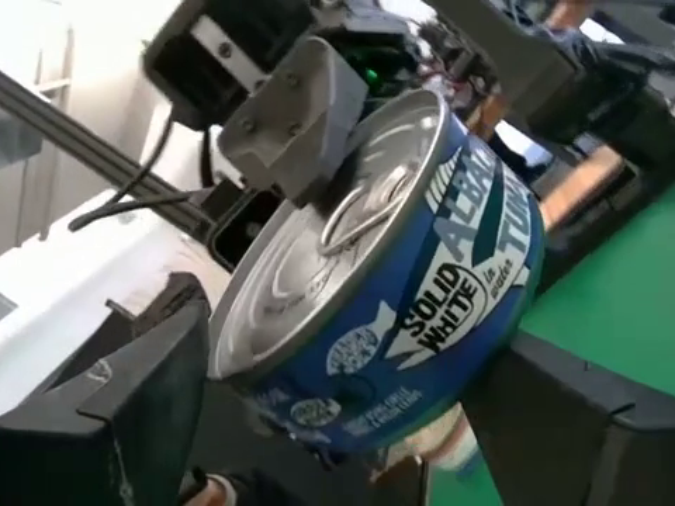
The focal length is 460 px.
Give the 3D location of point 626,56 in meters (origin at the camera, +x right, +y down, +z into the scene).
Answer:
(0.243, -0.166, 0.407)

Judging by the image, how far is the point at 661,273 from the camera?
0.344 meters

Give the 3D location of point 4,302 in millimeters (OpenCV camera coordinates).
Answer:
(-2091, 315, 2687)

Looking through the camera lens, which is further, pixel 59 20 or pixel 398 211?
pixel 59 20

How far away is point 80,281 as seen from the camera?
9.580 ft

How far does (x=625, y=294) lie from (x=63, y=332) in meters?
3.058

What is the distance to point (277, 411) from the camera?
0.088m

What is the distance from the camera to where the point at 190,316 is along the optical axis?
0.094 meters

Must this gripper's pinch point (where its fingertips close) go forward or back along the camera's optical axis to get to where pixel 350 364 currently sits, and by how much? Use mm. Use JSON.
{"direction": "back", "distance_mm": 29}

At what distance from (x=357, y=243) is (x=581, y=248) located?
409mm

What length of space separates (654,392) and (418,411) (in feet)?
0.119

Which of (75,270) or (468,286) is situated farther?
(75,270)

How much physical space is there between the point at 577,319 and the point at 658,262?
0.072 m

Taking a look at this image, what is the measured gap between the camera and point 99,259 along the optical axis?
10.019 feet

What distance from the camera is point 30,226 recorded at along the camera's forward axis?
9.683 ft

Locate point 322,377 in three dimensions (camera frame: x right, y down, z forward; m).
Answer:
(-0.003, 0.022, 0.081)

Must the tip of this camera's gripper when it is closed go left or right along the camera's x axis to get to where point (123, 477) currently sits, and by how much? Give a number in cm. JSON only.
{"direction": "left", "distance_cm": 2.9}

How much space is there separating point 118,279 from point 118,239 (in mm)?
336

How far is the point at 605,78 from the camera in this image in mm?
404

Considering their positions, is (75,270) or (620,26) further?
(75,270)

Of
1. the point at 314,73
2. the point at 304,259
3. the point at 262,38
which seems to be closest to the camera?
the point at 304,259

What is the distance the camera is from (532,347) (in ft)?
0.282

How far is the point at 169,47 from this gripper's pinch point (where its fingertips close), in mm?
138

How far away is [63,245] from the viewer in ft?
9.987

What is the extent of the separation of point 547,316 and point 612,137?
0.173 meters

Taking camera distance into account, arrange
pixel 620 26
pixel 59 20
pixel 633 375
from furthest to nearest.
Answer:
1. pixel 59 20
2. pixel 620 26
3. pixel 633 375

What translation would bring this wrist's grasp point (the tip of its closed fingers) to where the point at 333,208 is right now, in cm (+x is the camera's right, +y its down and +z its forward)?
(-0.1, -2.9, 0.5)
